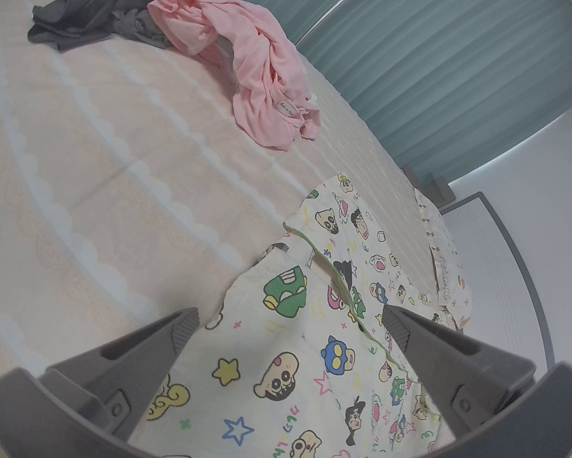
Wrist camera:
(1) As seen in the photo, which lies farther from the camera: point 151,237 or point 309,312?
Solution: Point 309,312.
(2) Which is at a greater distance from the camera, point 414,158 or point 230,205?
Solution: Point 414,158.
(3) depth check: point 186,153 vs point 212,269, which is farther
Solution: Point 186,153.
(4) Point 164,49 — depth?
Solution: 207 mm.
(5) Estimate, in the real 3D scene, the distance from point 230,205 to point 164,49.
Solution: 298 mm.
